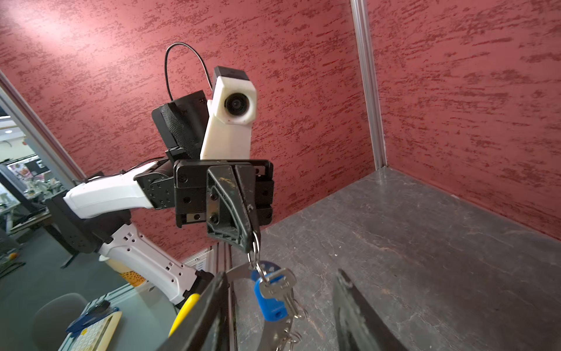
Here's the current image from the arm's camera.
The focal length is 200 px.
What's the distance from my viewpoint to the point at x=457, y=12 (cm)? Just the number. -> 42.8
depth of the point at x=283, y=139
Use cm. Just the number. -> 74.1
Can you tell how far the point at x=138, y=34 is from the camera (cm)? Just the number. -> 54.2
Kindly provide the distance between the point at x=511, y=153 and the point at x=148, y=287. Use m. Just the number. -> 1.125
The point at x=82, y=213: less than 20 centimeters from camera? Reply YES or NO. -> NO
